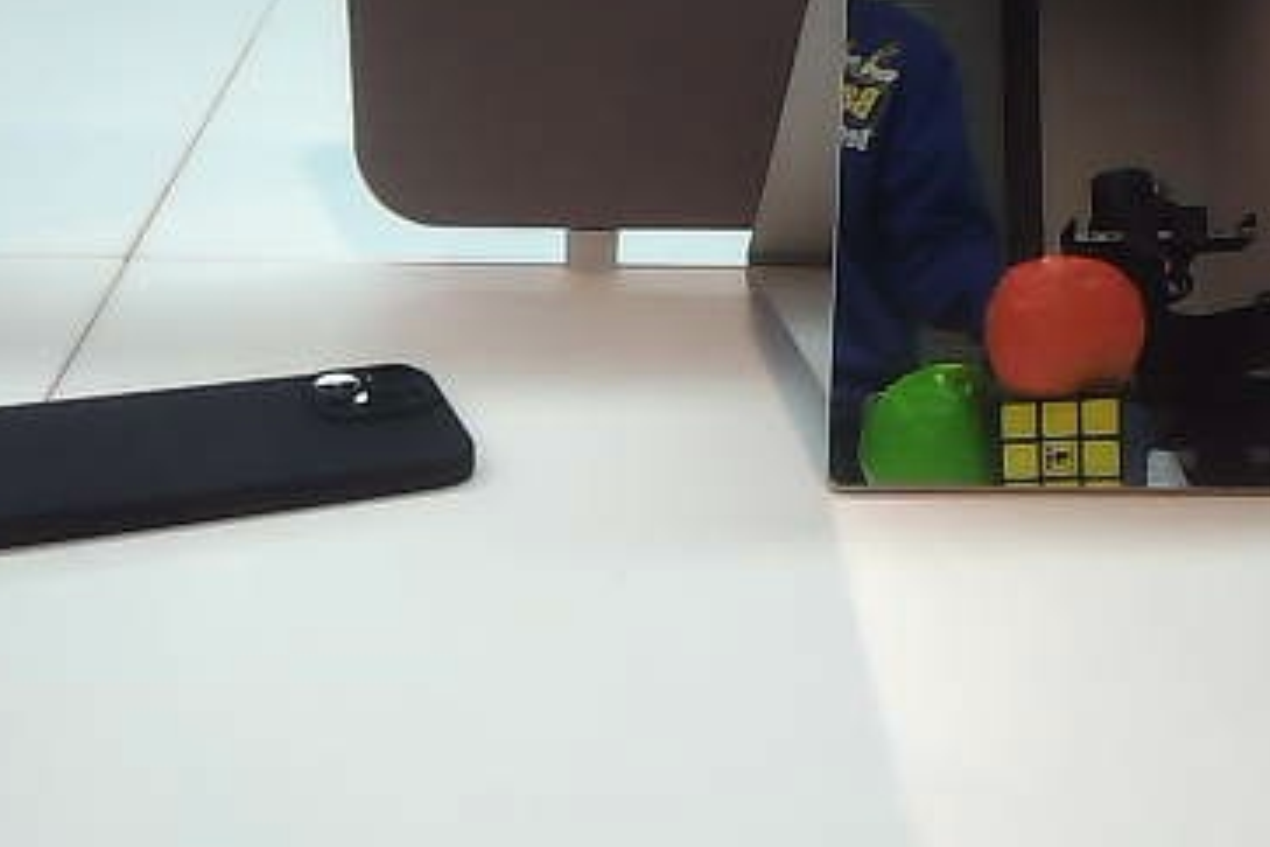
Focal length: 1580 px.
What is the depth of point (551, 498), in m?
0.513
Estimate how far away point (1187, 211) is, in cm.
51.7
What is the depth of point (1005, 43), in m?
0.502
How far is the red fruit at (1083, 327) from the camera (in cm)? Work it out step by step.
Actual span ≈ 5.2 cm
Edges: (988, 327), (1145, 327)
Apparent span = 1145 - 988 = 157 px
Depth = focal length * actual span / apparent span = 1580 * 5.2 / 157 = 52.3 cm
